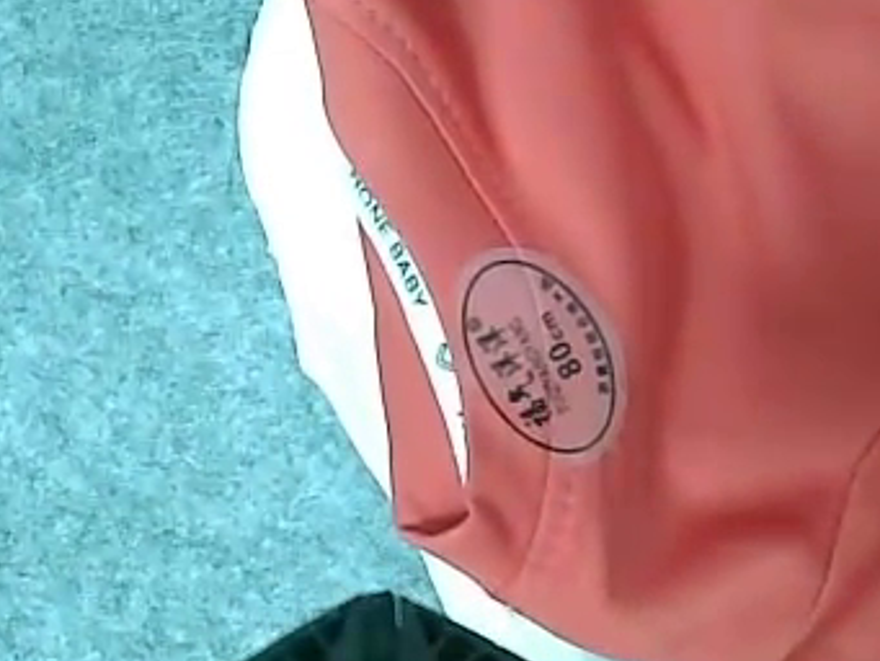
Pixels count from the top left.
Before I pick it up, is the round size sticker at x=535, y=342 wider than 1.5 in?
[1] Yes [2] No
[2]
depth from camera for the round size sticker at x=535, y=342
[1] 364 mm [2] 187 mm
[2]
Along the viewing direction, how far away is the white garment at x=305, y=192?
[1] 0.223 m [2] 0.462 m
[1]
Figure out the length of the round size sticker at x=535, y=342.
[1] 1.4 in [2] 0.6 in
[1]
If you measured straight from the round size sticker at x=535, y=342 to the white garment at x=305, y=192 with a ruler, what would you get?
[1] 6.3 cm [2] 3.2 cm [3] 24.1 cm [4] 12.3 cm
[1]
